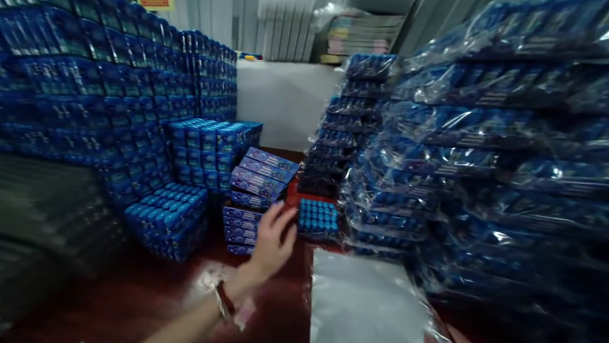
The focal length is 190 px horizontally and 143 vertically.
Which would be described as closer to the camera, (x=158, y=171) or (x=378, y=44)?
(x=158, y=171)

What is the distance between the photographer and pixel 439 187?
46.0cm

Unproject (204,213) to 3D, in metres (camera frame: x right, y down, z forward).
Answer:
(-0.278, 0.158, 0.493)

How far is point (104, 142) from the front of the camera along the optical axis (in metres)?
0.27

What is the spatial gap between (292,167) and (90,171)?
409mm

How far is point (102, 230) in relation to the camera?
13.49 inches

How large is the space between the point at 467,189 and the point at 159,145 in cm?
66.3

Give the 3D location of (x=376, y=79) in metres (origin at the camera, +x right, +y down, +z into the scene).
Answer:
(0.209, -0.369, 0.636)

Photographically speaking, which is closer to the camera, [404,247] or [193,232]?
[193,232]

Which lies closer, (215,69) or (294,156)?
(215,69)

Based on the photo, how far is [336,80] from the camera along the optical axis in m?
0.79

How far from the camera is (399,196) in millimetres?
486

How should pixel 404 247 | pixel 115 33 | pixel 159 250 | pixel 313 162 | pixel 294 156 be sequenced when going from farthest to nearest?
pixel 294 156 > pixel 313 162 > pixel 404 247 > pixel 159 250 > pixel 115 33

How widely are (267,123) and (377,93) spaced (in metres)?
0.43

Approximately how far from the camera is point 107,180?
305 millimetres

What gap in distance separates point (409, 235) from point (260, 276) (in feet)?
1.20

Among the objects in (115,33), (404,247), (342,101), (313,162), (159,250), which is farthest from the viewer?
(313,162)

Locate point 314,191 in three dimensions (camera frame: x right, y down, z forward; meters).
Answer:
(0.040, 0.115, 0.899)

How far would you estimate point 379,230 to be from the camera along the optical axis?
520 millimetres

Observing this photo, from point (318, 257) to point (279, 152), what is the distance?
58.9 cm

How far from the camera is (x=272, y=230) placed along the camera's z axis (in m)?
0.33

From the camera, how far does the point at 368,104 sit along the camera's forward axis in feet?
2.27

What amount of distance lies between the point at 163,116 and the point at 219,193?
0.30 metres
